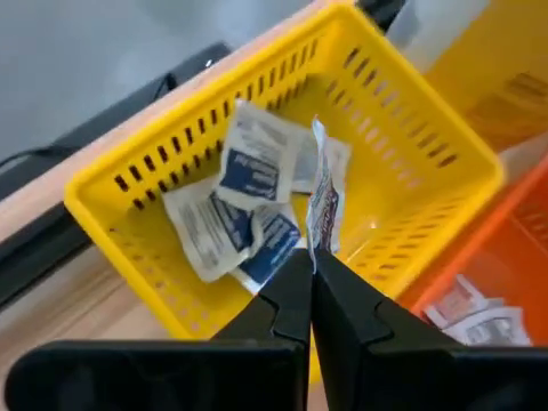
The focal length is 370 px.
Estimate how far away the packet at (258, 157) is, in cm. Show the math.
True span ≈ 5.1 cm
Edges: (248, 210), (268, 113)
Apparent span = sqrt((268 - 248)^2 + (210 - 113)^2) = 99 px
Depth = focal length * true span / apparent span = 370 * 5.1 / 99 = 19.1 cm
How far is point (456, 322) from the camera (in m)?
0.194
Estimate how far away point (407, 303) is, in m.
0.150
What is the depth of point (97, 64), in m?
1.097
